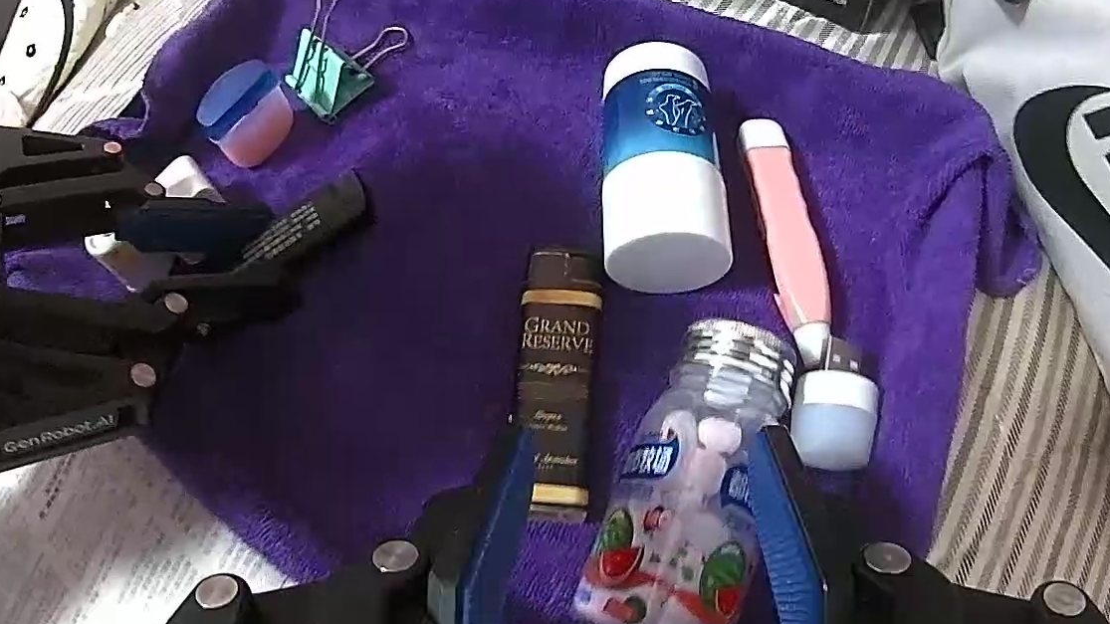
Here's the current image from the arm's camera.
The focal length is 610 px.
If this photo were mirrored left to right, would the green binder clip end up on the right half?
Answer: Yes.
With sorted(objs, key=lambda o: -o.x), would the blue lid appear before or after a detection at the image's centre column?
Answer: After.
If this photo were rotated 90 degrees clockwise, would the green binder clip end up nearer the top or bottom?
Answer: Top.
